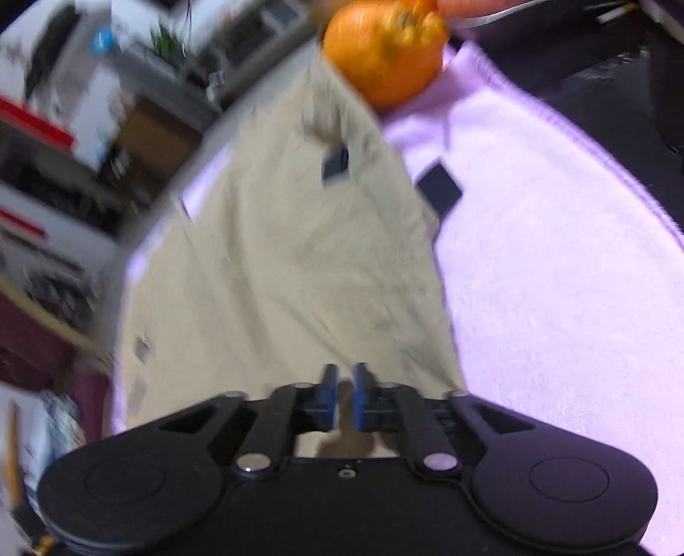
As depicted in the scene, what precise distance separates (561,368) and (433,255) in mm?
103

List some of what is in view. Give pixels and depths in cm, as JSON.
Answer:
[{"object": "orange fruit", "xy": [383, 51], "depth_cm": 17.8}]

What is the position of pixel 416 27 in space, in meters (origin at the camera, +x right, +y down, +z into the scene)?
(0.048, -0.189, 0.159)

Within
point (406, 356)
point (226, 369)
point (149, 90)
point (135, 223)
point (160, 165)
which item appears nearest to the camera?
point (406, 356)

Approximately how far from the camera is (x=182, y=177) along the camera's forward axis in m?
1.949

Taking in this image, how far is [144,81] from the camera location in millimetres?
1449

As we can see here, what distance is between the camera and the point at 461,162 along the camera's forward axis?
0.200 metres

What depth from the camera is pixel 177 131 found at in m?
1.777

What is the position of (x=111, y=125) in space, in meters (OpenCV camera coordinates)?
(-1.886, -1.362, 1.723)

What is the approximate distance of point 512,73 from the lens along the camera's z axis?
190 mm

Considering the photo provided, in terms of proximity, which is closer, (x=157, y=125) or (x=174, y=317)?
(x=174, y=317)

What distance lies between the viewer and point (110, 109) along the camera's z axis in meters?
1.479

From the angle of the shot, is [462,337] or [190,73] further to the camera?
[190,73]

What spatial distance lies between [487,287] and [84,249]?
4116 millimetres

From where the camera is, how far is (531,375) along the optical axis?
0.454ft

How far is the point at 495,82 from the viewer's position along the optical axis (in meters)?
0.194

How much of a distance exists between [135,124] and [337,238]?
7.427 ft

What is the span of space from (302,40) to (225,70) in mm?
568
